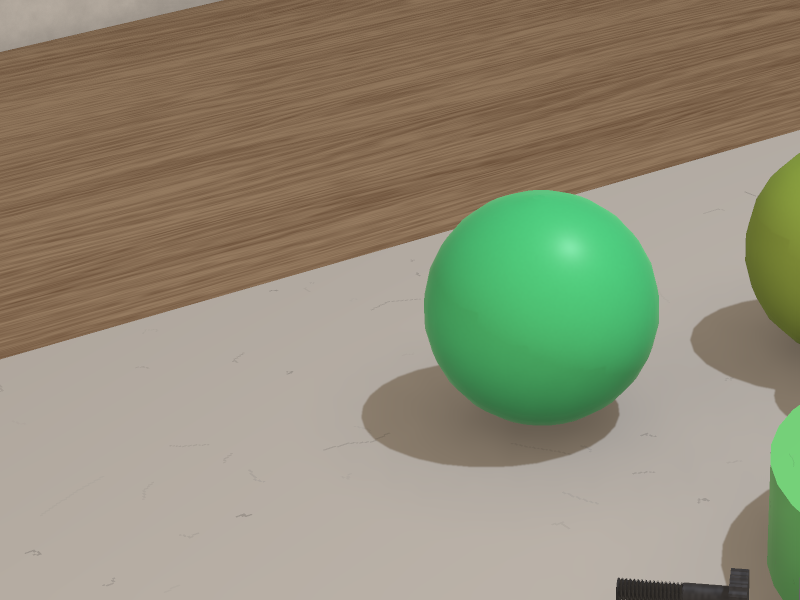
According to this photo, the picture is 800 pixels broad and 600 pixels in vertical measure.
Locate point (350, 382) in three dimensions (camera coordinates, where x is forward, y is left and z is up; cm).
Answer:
(49.8, 1.3, -2.1)

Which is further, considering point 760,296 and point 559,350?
point 760,296

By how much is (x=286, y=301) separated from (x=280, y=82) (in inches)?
109.64

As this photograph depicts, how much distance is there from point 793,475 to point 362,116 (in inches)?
107.90

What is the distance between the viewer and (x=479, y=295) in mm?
443

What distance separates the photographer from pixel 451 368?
17.93 inches

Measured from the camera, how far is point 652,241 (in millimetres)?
576

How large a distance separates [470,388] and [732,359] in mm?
83

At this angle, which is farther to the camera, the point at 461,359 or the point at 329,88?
the point at 329,88

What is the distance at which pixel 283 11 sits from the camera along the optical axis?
3.728 meters

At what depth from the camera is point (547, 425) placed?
47.1cm

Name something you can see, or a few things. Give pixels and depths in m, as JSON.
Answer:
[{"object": "ball", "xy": [541, 307], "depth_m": 0.438}]

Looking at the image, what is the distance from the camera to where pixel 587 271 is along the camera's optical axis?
440 mm

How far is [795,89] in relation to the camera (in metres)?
3.134

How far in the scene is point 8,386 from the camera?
0.505 metres

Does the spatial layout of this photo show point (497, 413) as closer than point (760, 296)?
Yes

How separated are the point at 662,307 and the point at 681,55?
9.408 ft

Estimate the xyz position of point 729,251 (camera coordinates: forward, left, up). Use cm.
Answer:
(56.6, -9.7, 1.4)
